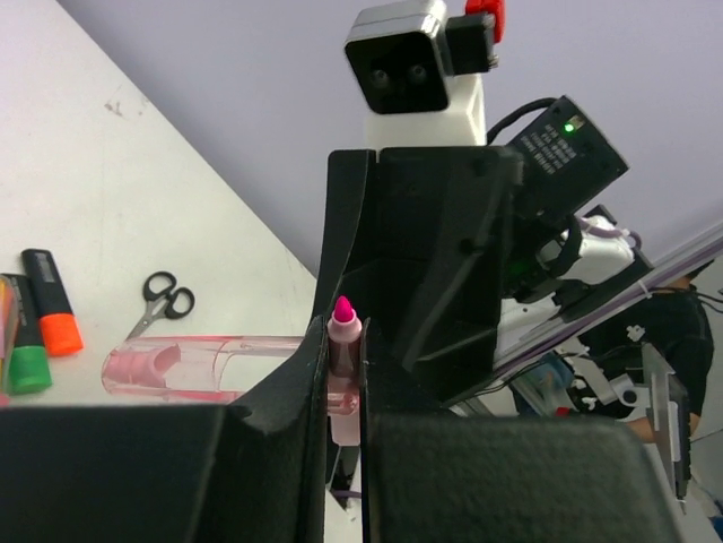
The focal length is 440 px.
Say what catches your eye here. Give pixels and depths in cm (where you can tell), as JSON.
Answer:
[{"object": "orange highlighter", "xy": [55, 318], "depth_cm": 37.0}, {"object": "clear pink cap", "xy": [193, 367]}, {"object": "stubby pink highlighter", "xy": [341, 341], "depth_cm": 13.1}]

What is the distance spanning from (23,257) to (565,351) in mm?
824

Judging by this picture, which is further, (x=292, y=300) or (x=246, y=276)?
(x=292, y=300)

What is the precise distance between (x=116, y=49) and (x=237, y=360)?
31.17 inches

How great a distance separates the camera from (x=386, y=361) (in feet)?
0.34

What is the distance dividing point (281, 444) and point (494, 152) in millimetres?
150

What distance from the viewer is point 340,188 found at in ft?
0.64

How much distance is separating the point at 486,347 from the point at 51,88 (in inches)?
24.87

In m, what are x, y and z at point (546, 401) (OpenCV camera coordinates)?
(0.562, 0.398, 1.386)

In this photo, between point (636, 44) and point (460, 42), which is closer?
point (460, 42)

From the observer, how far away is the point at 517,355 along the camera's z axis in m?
0.79

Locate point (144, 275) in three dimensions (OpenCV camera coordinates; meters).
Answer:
(-0.252, 0.001, 0.491)

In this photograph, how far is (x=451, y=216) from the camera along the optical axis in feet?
0.57

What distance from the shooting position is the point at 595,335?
0.85 meters

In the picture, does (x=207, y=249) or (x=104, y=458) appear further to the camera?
(x=207, y=249)

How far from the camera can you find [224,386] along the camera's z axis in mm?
145

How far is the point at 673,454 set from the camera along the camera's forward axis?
58.3cm

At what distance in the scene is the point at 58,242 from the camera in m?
0.43
